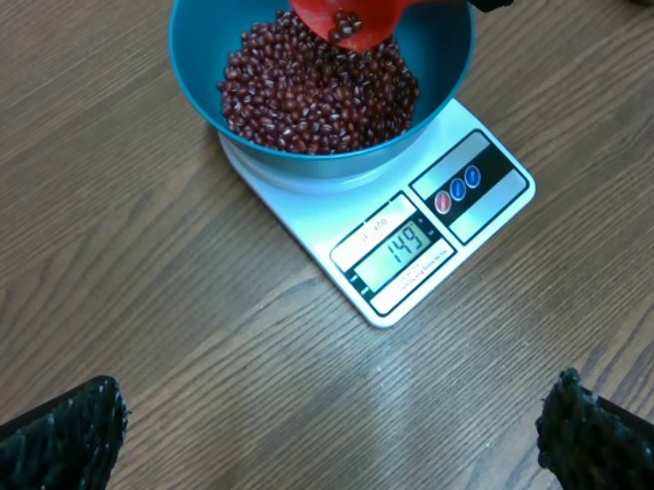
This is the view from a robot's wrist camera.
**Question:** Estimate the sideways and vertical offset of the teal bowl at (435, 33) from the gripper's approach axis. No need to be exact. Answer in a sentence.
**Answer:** In the gripper frame, pointing the fingers straight at the teal bowl at (435, 33) calls for a shift of 0.06 meters to the right and 0.07 meters up.

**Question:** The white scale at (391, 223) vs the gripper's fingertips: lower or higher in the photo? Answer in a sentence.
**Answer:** In the photo, the white scale at (391, 223) appears higher than the gripper's fingertips.

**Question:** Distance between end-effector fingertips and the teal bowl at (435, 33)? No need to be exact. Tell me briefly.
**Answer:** My estimate: 0.26 meters.

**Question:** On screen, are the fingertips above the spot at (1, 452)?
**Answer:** Yes.

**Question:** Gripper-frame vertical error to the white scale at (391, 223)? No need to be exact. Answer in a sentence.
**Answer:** The up/down offset of the white scale at (391, 223) from the tool axis, in the tool frame, is 0.04 meters down.

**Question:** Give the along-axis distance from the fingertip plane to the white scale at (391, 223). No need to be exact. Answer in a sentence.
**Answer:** That'd be 0.20 meters.

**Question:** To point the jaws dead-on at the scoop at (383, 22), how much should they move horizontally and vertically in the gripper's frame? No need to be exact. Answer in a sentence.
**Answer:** 0.02 meters to the right and 0.08 meters up should do it.

